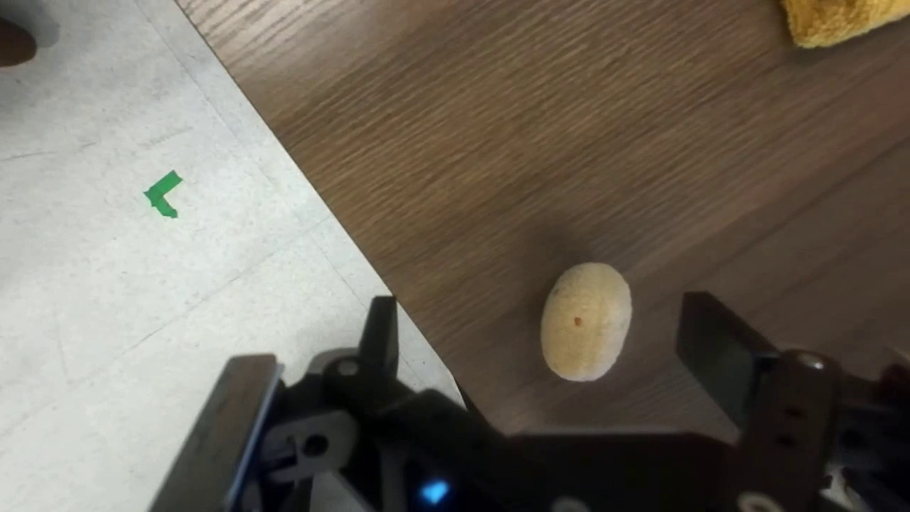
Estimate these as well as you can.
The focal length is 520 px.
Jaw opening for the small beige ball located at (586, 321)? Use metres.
0.036 m, roughly.

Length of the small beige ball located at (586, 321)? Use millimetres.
I'd say 52 mm.

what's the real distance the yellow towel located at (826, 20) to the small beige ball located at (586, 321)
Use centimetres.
Just about 15.2 cm.

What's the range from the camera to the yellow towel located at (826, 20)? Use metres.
I'd estimate 0.206 m.

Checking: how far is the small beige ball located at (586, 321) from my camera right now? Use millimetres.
The camera is 218 mm from the small beige ball located at (586, 321).

